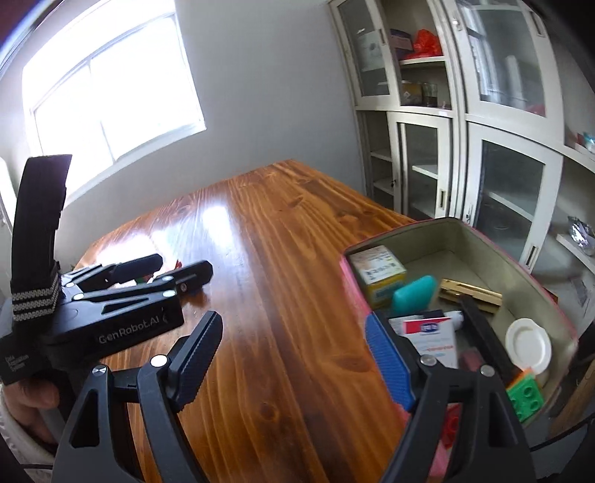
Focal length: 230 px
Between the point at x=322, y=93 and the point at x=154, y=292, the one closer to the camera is the point at x=154, y=292.
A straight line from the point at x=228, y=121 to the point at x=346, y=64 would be 33.9 inches long.
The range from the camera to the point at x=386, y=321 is 3.8 inches.
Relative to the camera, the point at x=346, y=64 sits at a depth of 42.7 inches.
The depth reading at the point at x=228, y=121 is 45.3 inches.
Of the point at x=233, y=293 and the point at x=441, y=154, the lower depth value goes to the point at x=233, y=293.
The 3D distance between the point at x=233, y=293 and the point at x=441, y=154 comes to 41.4 inches.
